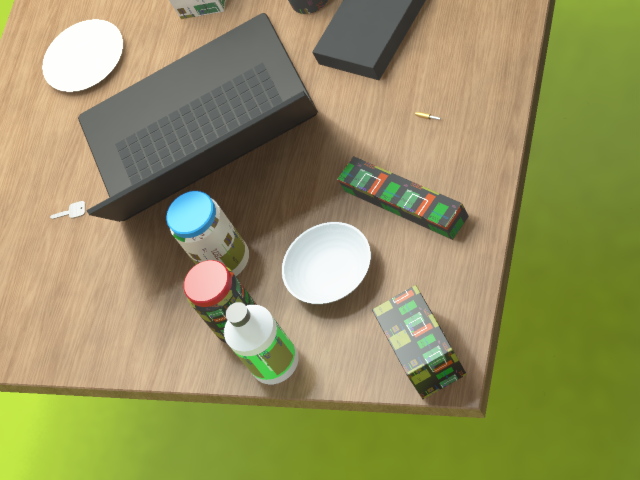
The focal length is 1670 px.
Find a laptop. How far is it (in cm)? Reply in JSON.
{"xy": [194, 117], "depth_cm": 257.6}
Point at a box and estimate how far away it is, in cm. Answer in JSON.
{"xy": [419, 342], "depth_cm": 216.9}
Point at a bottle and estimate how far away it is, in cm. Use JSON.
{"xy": [260, 343], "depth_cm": 221.3}
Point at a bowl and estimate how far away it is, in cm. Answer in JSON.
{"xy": [326, 263], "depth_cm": 236.6}
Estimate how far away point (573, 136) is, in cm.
320.5
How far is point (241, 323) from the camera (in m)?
2.19
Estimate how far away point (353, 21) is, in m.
2.54
